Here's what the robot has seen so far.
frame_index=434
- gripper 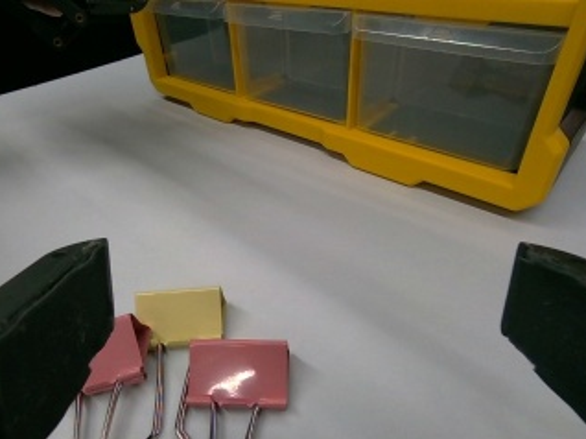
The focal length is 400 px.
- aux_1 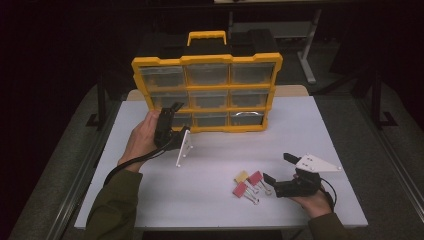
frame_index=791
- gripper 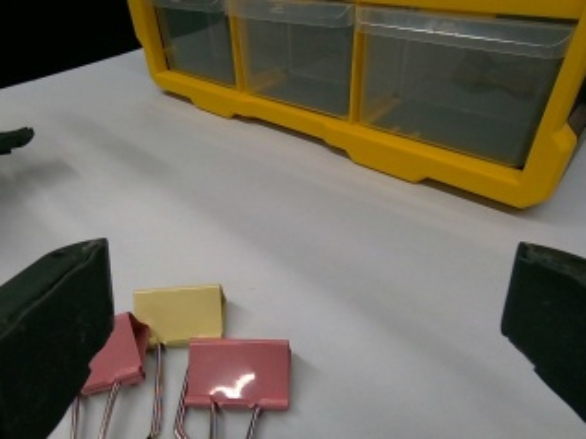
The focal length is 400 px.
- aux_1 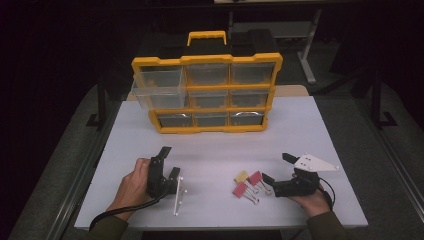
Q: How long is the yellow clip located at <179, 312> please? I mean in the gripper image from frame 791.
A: About 0.039 meters.
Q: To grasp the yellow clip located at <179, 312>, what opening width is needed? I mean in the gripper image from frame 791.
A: 0.026 meters or so.
